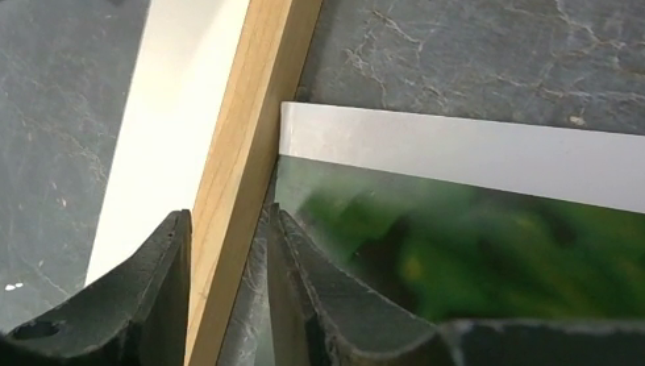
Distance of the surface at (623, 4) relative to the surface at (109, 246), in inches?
That's roughly 7.2 inches.
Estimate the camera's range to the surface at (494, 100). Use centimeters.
14.7 centimeters.
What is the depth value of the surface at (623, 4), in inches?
Around 5.2 inches.
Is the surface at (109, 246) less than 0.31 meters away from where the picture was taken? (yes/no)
yes
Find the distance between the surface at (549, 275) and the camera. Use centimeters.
Close to 14.0 centimeters.
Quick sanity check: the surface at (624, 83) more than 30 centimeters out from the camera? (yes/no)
no
